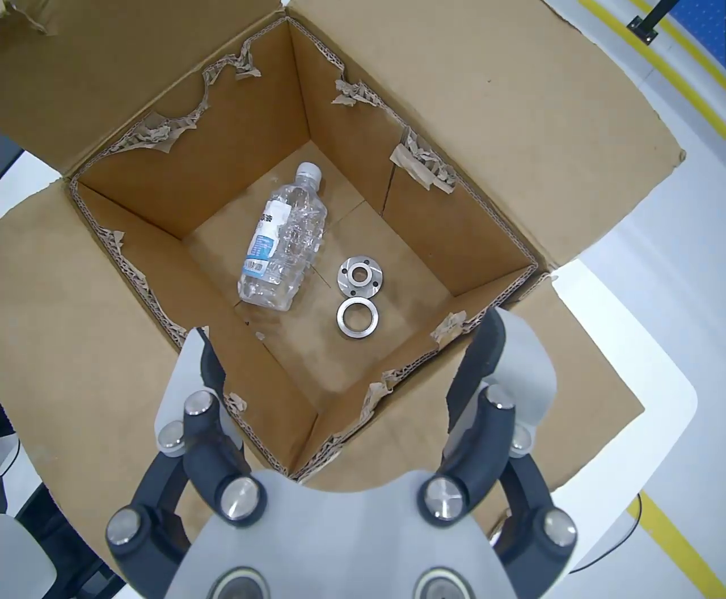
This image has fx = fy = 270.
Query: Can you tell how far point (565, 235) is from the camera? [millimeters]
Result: 187 millimeters.
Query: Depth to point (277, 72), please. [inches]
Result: 10.0 inches.
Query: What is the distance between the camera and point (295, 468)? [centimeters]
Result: 19.4 centimeters.
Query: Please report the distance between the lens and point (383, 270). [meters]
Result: 0.356 meters.
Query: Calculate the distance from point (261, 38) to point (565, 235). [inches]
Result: 11.6 inches.
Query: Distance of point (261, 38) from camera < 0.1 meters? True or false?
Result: False.
